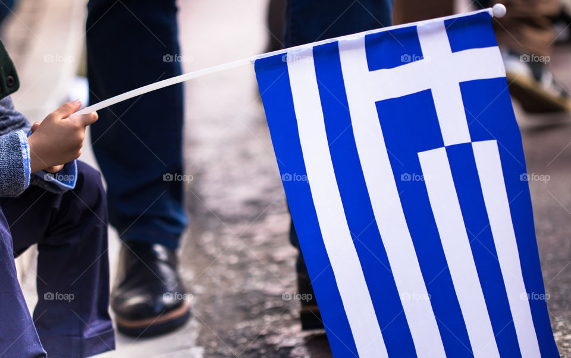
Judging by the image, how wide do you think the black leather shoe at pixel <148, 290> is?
around 9.7 cm
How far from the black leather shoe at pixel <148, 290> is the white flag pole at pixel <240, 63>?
around 40.0 cm
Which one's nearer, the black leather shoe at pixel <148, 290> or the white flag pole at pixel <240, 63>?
the white flag pole
